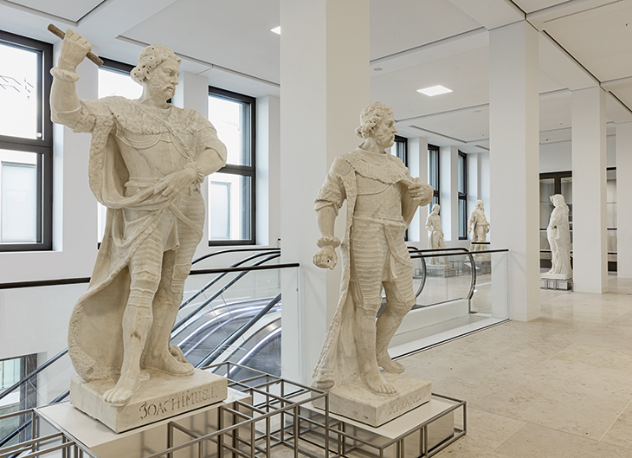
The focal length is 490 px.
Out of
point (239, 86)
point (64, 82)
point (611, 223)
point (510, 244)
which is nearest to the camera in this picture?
point (64, 82)

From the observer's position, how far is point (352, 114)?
4.05 meters

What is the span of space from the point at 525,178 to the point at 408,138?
9.20 m

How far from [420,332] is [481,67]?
5.42m

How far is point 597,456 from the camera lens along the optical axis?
8.73ft

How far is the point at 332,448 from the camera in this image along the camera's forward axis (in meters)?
2.79

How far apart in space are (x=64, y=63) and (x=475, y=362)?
13.7 feet

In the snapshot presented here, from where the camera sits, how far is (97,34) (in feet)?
22.9

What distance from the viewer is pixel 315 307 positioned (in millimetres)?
3852

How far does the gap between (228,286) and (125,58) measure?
6.17m

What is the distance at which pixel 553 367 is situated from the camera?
442cm

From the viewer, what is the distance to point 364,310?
2908mm

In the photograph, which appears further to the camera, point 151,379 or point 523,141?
point 523,141

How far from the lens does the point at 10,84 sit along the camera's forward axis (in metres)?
7.14

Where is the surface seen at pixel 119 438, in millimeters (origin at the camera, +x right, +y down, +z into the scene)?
(-856, 915, 2123)

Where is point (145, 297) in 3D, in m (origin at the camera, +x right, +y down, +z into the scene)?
(-0.82, 0.33, 2.35)

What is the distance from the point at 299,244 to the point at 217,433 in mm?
2070

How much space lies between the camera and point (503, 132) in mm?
6957

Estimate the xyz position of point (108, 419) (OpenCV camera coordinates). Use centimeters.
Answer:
(-94, 86, 221)

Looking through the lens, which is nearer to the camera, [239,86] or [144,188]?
[144,188]

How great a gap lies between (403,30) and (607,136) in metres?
11.2

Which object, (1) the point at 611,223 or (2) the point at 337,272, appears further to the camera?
(1) the point at 611,223

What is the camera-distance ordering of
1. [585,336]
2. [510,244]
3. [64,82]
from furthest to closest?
[510,244] → [585,336] → [64,82]
